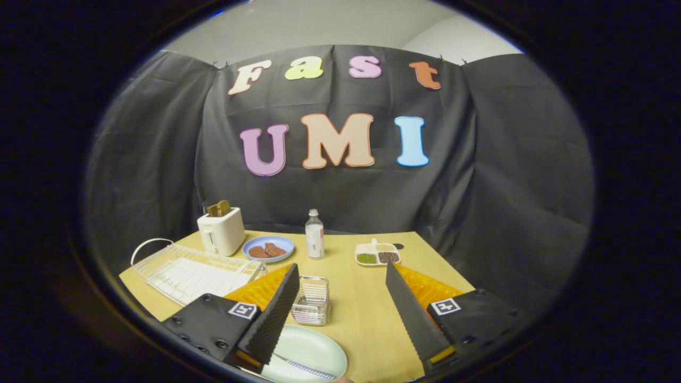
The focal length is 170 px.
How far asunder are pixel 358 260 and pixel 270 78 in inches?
45.65

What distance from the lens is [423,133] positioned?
762 mm

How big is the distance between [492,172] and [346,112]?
80.9 cm

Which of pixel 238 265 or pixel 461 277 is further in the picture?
pixel 238 265

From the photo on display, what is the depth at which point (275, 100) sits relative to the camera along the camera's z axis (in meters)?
0.754

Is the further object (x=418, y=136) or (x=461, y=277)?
(x=418, y=136)

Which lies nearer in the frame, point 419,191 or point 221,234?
point 221,234

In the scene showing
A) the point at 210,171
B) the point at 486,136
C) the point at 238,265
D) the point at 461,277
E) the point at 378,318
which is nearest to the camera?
the point at 378,318

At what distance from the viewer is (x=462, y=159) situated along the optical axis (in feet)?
2.371

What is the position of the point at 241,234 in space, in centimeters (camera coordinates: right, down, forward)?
(-42.5, 16.8, 60.9)

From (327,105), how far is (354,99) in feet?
0.461

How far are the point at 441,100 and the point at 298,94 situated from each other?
2.597 feet

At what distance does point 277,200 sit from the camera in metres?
0.884

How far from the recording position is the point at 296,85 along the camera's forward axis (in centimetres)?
73.8

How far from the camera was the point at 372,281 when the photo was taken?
419 mm

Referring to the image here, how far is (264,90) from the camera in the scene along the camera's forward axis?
73.2 centimetres

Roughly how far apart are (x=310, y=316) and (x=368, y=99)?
0.996m

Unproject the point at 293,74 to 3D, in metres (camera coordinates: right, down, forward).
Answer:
(-0.298, -0.820, 0.717)

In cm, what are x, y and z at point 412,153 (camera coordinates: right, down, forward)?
(33.0, -25.3, 78.5)

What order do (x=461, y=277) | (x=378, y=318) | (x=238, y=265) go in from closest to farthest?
(x=378, y=318) → (x=461, y=277) → (x=238, y=265)

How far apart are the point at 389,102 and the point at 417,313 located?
0.958 meters

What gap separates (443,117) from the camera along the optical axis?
728 millimetres

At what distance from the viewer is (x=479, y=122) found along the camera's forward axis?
25.18 inches
